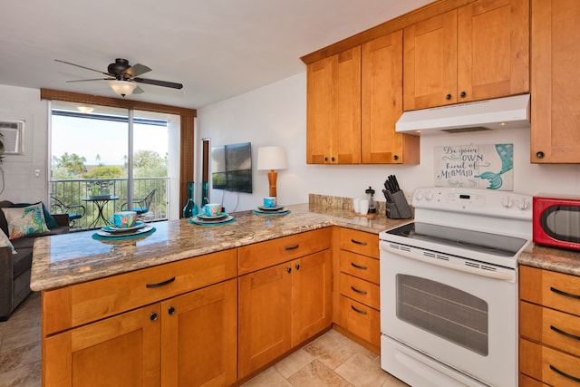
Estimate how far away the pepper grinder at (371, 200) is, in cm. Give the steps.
Opposite edges: (369, 186), (373, 213)
True span ≈ 24.7 cm
Span in the image = √((373 - 369)² + (213 - 186)²) = 27 px
Focal length ≈ 290 px
Depth = focal length · true span / span in the image = 290 · 24.7 / 27 = 265.3 cm
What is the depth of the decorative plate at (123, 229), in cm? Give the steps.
Opposite edges: (100, 230), (146, 224)
True span ≈ 26.0 cm
Span in the image = √((146 - 100)² + (230 - 224)²) = 46 px
Depth = focal length · true span / span in the image = 290 · 26.0 / 46 = 163.9 cm
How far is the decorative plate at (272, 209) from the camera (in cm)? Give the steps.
Opposite edges: (256, 208), (284, 208)
True span ≈ 23.4 cm
Span in the image = 284 - 256 = 28 px
Depth = focal length · true span / span in the image = 290 · 23.4 / 28 = 242.4 cm
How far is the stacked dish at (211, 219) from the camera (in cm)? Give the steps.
Opposite edges: (189, 220), (235, 218)
True span ≈ 32.4 cm
Span in the image = √((235 - 189)² + (220 - 218)²) = 46 px
Depth = focal length · true span / span in the image = 290 · 32.4 / 46 = 204.3 cm
